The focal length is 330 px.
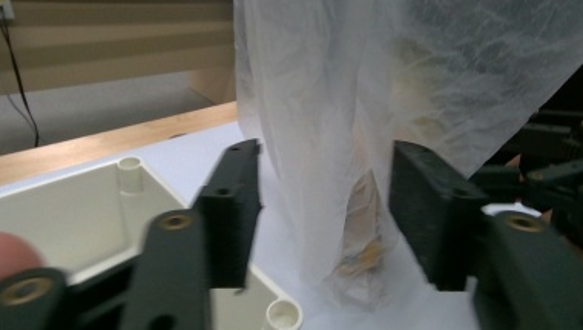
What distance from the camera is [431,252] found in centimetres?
8.1

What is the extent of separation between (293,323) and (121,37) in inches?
60.30

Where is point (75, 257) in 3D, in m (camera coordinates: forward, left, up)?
(0.263, 0.170, -0.073)

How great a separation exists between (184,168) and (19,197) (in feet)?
0.623

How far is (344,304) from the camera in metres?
0.271

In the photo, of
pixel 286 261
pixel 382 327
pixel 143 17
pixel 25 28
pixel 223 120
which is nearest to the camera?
pixel 382 327

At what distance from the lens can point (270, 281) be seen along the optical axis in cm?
18.6

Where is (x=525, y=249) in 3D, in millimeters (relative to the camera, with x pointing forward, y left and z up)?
(60, -43, -15)

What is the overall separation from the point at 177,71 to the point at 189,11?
11.07 inches

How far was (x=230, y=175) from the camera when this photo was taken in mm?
87

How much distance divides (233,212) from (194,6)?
1.668 meters

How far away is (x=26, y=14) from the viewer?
1.151 m

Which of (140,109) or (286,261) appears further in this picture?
(140,109)

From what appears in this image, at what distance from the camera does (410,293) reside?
0.286 m

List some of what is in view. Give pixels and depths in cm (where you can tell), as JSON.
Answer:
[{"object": "shallow white tray", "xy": [68, 215], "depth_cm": 24.7}, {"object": "bag", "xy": [329, 131]}]

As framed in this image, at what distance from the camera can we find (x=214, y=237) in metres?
0.079

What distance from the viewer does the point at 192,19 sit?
1.536 meters

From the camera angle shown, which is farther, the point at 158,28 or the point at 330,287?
the point at 158,28
